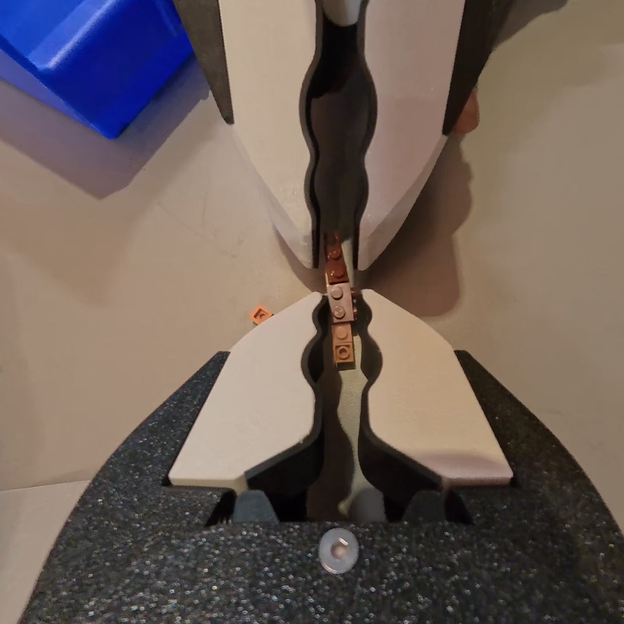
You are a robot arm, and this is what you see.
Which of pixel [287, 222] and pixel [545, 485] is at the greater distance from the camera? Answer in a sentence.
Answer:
Of pixel [287, 222] and pixel [545, 485], the one farther from the camera is pixel [287, 222].
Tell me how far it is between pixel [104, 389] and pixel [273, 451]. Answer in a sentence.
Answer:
The distance from pixel [104, 389] to pixel [273, 451] is 125 mm.
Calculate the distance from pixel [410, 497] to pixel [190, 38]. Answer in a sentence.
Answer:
Pixel [410, 497] and pixel [190, 38] sit about 131 mm from each other.
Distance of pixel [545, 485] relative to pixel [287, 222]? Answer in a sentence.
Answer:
The 3D distance between pixel [287, 222] and pixel [545, 485] comes to 107 mm.
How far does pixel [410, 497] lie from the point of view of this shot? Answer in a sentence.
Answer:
Relative to the camera, pixel [410, 497] sits at a depth of 67 mm.
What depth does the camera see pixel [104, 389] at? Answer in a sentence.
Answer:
The depth of pixel [104, 389] is 160 mm.
